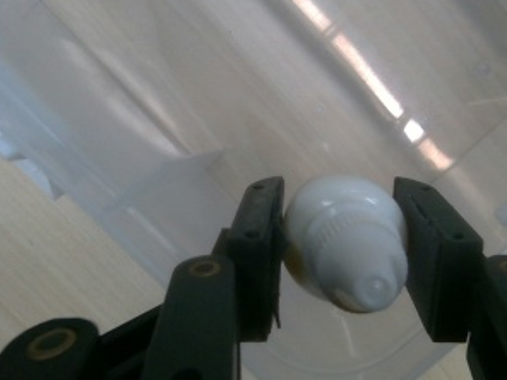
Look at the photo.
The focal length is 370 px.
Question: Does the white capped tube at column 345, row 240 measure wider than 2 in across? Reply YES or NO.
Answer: NO

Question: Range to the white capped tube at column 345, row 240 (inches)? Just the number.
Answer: 3.0

